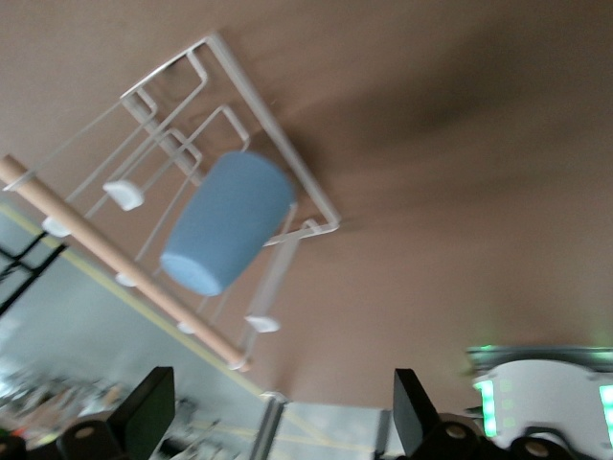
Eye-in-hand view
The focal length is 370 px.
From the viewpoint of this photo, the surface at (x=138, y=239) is 23 in away.
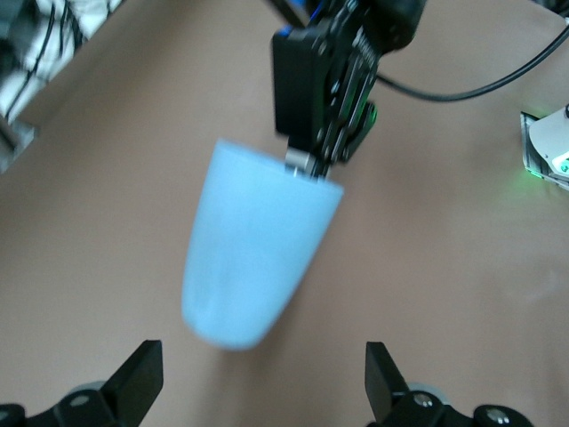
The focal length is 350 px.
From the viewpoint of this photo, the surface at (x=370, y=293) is 21 in away.
